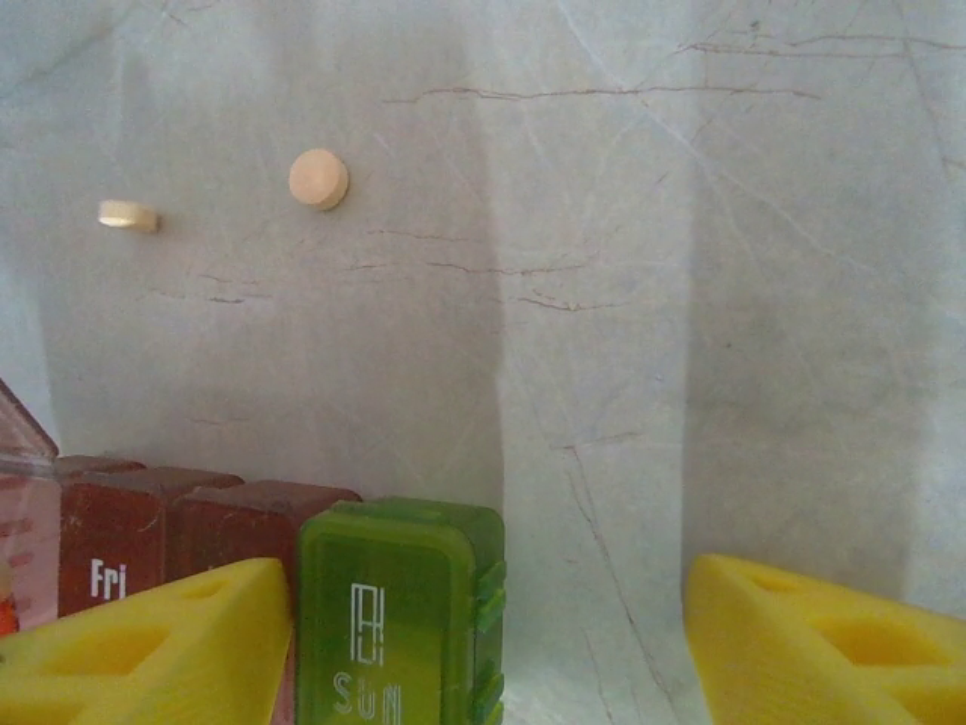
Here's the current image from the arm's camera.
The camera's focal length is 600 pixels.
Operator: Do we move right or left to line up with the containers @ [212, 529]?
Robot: Left.
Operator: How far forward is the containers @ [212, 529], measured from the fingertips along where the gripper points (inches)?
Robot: Approx. 0.3 inches.
